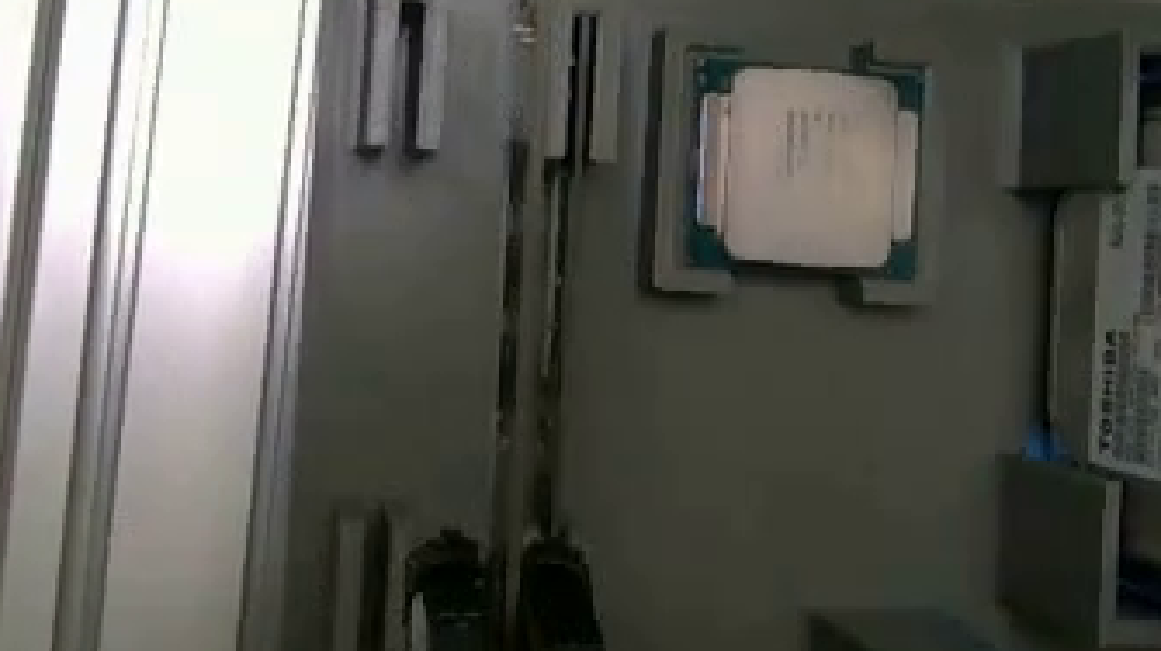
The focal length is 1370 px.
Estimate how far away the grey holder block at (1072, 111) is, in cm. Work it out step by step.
Real size ~ 3.2 cm
Opposite edges: (1072, 39), (1072, 188)
Size in the image = 188 - 39 = 149 px
Depth = focal length * real size / size in the image = 1370 * 3.2 / 149 = 29.4 cm
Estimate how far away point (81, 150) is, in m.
0.297
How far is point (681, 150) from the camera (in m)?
0.291
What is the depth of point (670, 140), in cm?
29.0
